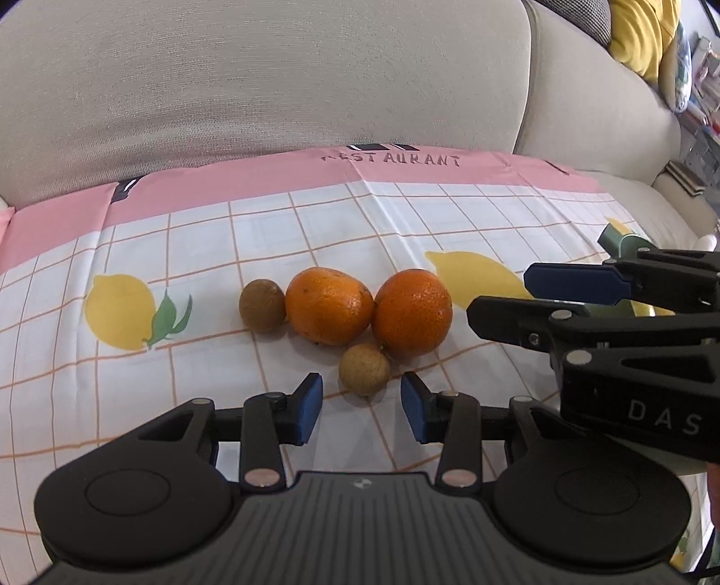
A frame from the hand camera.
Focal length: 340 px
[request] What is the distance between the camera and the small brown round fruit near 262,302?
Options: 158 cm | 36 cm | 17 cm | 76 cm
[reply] 17 cm
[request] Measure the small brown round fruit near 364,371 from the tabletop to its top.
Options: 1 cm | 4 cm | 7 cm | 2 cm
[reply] 2 cm
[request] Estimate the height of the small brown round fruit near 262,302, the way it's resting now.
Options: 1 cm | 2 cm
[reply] 2 cm
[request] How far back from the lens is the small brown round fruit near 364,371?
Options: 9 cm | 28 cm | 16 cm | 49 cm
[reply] 16 cm
